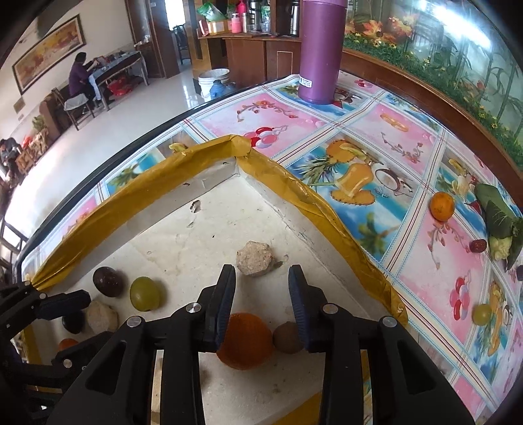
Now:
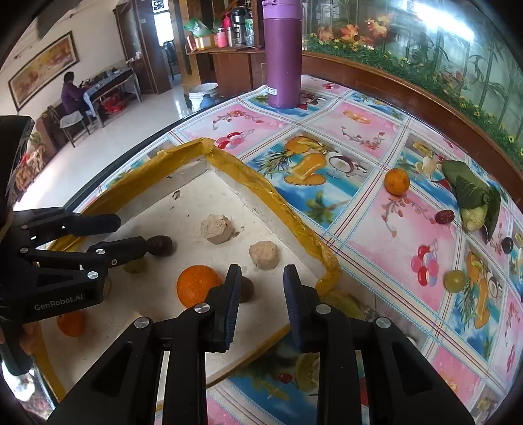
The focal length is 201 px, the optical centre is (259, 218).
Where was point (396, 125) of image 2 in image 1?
[433, 136]
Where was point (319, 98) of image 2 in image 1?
[354, 96]
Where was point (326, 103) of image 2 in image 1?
[361, 102]
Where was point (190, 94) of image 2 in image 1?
[200, 79]
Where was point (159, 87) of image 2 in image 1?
[167, 71]
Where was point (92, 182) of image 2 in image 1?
[91, 178]
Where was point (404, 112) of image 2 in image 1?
[437, 122]
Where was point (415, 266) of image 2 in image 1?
[453, 301]
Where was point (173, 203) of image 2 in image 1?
[192, 218]
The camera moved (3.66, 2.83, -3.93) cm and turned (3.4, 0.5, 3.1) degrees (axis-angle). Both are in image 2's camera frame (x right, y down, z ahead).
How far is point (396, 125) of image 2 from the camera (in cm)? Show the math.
Match in image 1: (433, 136)
Lens distortion: too large to triangulate
Depth ≈ 27.2 cm
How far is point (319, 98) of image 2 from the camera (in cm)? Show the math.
Match in image 1: (354, 96)
Lens distortion: too large to triangulate
Depth ≈ 34.3 cm
